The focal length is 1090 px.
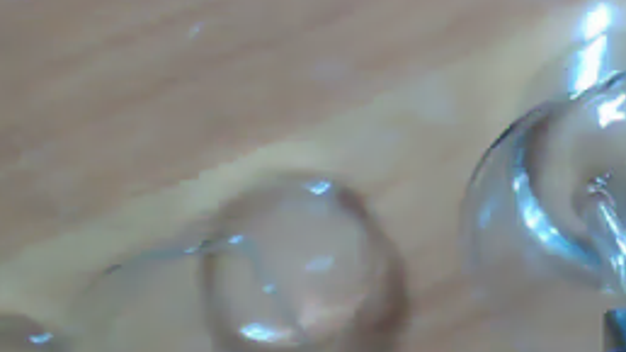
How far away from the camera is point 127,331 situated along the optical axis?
0.430m

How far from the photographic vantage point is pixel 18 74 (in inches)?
16.87

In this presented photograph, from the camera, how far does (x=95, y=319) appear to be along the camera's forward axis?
43.1 centimetres

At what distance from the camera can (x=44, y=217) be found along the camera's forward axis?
0.431 meters

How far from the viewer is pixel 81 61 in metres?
0.425

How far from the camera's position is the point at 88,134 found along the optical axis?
42.7 cm

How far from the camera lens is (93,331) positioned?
0.432 meters

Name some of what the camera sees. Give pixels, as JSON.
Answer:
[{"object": "beaker", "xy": [619, 183]}]

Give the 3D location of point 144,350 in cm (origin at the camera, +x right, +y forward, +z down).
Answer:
(-6.1, 43.0, 6.4)

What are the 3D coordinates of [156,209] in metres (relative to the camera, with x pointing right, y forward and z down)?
(-0.057, 0.425, 0.012)

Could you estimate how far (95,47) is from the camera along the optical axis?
424mm
